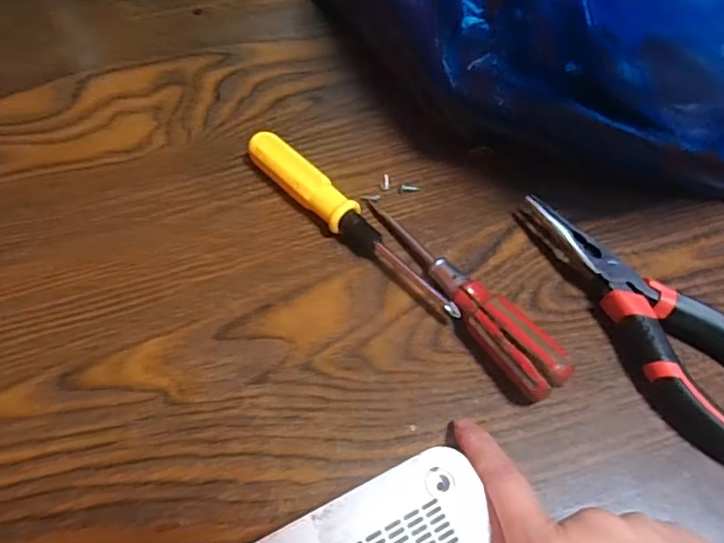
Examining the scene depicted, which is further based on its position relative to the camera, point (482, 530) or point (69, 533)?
point (69, 533)

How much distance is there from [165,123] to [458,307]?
221 mm

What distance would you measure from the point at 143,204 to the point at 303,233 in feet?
0.33

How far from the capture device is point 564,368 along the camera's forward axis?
0.832 feet

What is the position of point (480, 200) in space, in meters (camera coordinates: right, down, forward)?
(0.068, -0.041, 0.335)

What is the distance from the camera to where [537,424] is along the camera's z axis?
0.871 feet

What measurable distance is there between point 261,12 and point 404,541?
1.201 ft

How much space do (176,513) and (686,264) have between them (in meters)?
0.28

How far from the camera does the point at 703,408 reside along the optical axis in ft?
0.83

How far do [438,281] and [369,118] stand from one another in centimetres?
12.9

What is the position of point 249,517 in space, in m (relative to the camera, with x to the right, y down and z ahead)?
(-0.048, 0.105, 0.247)

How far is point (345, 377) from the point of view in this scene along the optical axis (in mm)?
279

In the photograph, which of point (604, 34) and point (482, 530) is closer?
point (482, 530)

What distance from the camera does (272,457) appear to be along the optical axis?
0.26m

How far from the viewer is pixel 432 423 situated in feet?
0.88

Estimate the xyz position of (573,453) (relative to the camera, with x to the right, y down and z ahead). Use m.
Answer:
(0.094, 0.081, 0.259)

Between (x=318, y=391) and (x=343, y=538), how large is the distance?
0.08 m

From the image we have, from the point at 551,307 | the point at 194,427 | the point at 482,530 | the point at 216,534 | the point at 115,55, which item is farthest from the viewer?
the point at 115,55

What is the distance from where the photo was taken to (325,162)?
34.8cm

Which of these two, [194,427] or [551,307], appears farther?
[551,307]

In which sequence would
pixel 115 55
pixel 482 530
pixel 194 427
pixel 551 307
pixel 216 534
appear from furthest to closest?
pixel 115 55
pixel 551 307
pixel 194 427
pixel 216 534
pixel 482 530

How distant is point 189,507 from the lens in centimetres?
24.9

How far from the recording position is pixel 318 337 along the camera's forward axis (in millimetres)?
289
